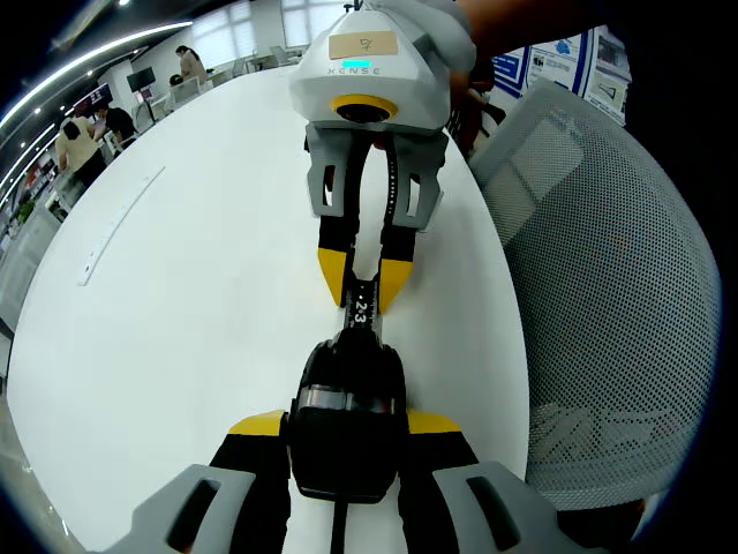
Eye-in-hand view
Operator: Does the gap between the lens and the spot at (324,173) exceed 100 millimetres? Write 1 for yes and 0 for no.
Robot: 1
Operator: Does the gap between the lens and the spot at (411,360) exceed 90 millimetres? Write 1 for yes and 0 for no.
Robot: 1
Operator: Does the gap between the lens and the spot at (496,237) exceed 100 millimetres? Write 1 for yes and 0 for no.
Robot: 1
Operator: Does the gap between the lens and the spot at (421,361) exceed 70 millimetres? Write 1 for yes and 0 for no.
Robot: 1
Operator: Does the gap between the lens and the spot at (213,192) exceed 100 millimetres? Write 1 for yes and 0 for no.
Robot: 1
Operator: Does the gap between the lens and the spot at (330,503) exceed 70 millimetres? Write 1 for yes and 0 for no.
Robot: 1
